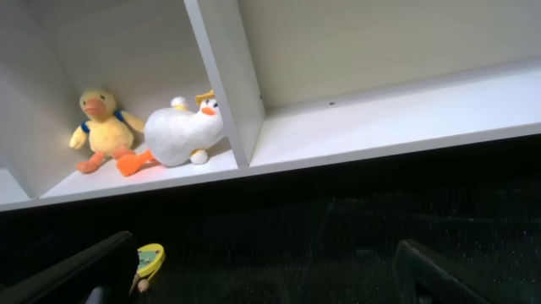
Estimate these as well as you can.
Q1. What's the sideways correction so the jaws line up with the white goose plush at (x=183, y=132) in m?
A1. left: 0.111

Q2. Give the horizontal offset in the image from the fingertips to the yellow duck plush at (x=104, y=127). Answer in m.
A2. left: 0.268

Q3. Tell me how much farther the gripper must advance to line up with the yellow duck plush at (x=104, y=127). Answer in m. Digits only.
A3. 0.327

